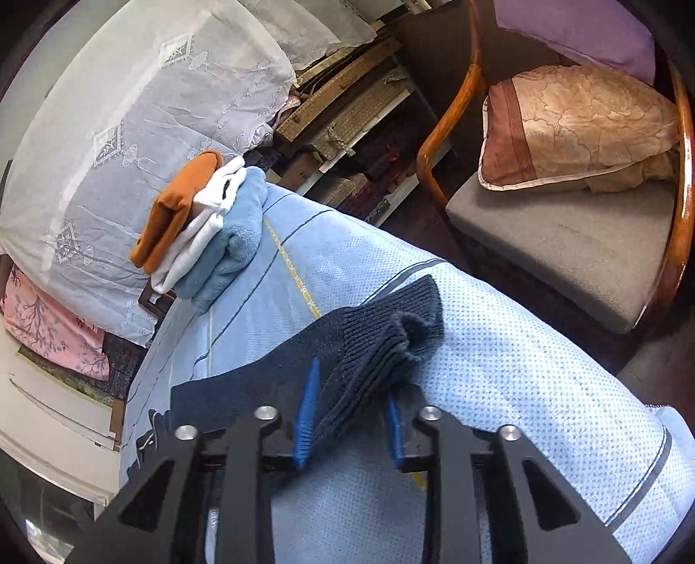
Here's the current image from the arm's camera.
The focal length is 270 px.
How far is the spot at <256, 320> from where the picture was taken (cm)? -> 24.8 centimetres
If you stretched a string from the spot at <319, 87> straight to the spot at <261, 260>, how long would it be (cm)? -> 93.8 centimetres
Find the difference in distance from the camera, the spot at <163, 331> versus the spot at <455, 356>. I need it in cm. -> 48.2 centimetres
The spot at <319, 87> or the spot at <430, 194>, farther from camera? -> The spot at <319, 87>
